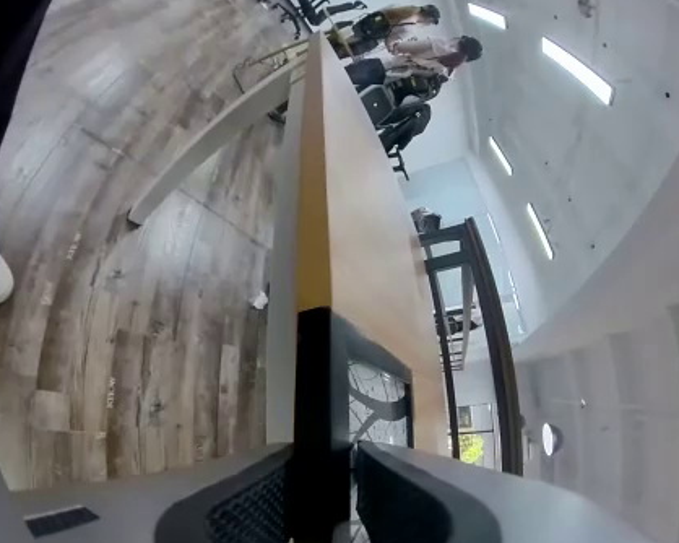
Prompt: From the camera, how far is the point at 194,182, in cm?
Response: Approx. 99.7 cm.

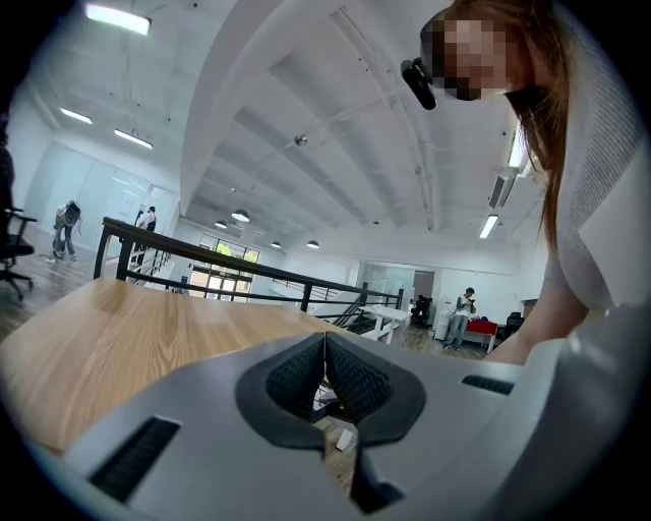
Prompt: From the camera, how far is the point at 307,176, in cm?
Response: Approx. 398.6 cm.

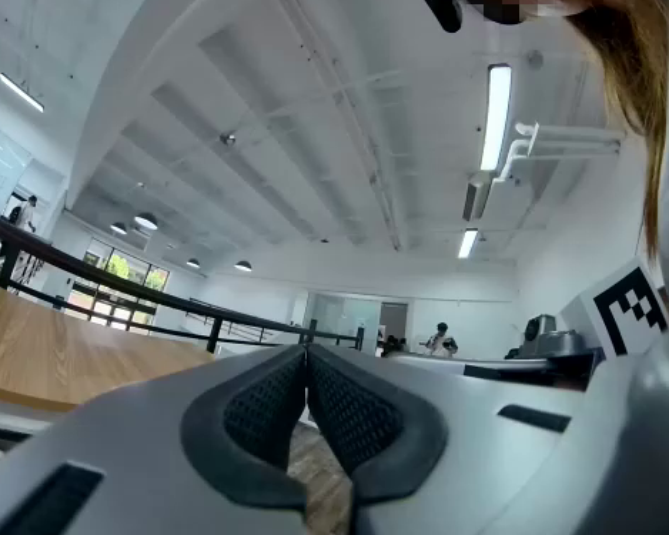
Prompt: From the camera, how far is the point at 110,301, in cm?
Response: Approx. 500.7 cm.

